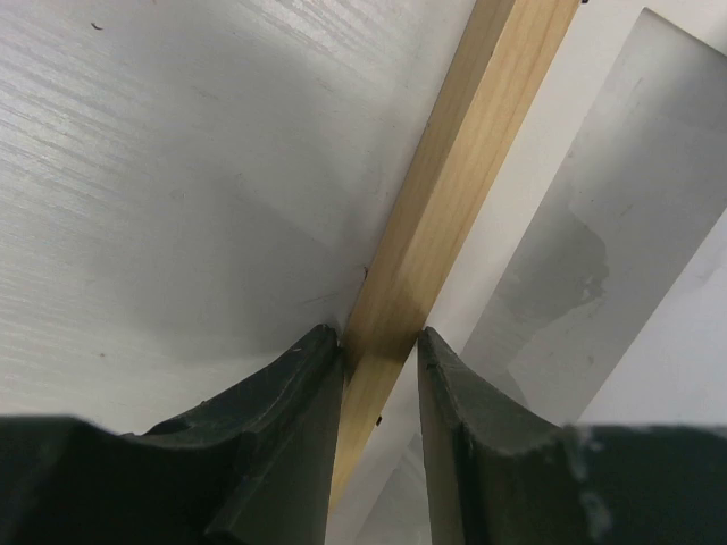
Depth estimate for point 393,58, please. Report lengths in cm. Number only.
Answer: 11.0
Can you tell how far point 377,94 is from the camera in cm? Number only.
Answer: 11.4
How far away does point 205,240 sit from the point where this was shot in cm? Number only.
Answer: 12.2
